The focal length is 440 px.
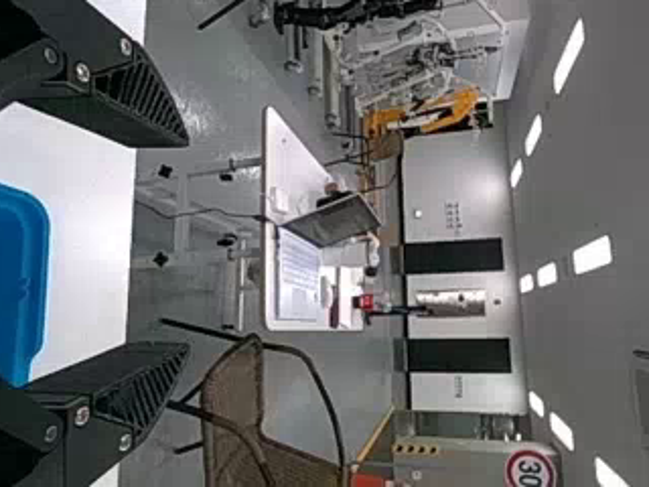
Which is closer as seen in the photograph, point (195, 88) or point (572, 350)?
point (195, 88)

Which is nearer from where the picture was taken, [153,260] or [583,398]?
[153,260]

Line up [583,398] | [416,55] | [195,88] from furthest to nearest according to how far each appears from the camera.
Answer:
[583,398], [416,55], [195,88]

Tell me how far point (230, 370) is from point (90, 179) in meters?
1.069

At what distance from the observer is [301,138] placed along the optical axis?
12.170ft

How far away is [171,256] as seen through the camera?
127.2 cm

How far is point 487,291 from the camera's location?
8232 millimetres

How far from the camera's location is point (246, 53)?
9.052 ft

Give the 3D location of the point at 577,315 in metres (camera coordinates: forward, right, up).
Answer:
(5.155, 3.025, -0.864)

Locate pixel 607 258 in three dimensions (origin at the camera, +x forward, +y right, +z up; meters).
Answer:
(4.191, 2.766, -0.149)

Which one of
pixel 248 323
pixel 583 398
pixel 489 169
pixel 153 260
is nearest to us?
pixel 153 260

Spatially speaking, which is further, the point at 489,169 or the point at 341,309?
the point at 489,169

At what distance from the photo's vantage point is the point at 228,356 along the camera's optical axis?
1.409m

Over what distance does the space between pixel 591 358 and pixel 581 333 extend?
0.354 m

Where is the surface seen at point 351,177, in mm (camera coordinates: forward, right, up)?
(5376, 336, 806)

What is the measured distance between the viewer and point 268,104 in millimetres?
3072

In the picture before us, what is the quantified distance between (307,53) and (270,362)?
2691mm

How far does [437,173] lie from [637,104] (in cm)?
479.5

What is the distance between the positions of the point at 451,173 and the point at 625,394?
5.105 m

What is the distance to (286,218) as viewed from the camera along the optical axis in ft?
4.026

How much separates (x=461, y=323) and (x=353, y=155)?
4.518 metres

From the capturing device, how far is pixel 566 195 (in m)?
5.341

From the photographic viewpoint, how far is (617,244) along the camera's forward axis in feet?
13.075
